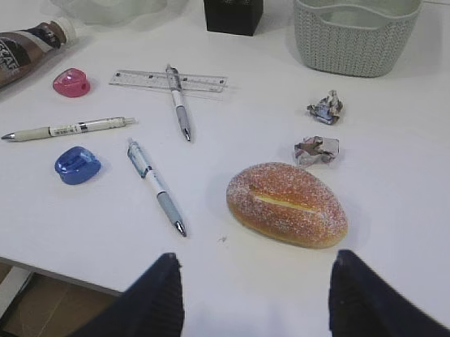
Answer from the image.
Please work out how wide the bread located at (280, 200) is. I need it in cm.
Looks like 6.5 cm.

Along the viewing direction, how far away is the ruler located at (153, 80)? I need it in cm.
Somewhere near 52.7 cm.

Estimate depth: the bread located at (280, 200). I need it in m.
Looks like 0.338 m.

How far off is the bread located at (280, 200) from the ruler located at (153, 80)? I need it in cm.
My estimate is 28.6 cm.

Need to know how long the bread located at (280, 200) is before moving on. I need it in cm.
It measures roughly 11.1 cm.

